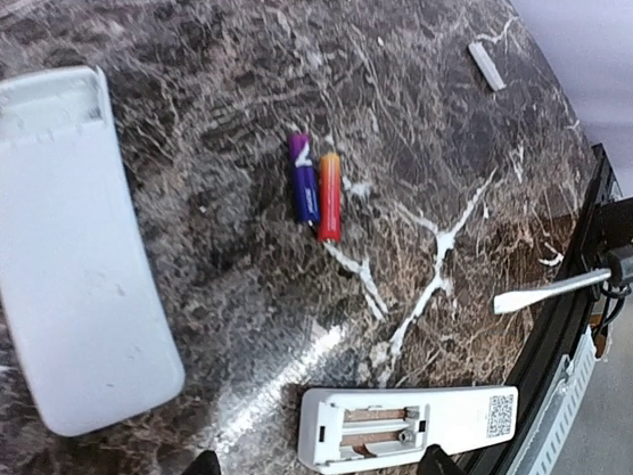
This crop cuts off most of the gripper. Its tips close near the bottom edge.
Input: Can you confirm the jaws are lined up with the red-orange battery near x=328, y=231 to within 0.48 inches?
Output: no
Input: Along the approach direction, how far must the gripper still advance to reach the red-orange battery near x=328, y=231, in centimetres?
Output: 10.3 centimetres
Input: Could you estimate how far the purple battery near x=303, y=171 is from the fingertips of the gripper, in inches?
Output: 4.9 inches
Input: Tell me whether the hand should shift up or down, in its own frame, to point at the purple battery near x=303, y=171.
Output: up
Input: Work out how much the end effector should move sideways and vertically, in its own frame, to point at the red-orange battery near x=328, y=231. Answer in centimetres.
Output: 0.4 centimetres right, 2.8 centimetres up
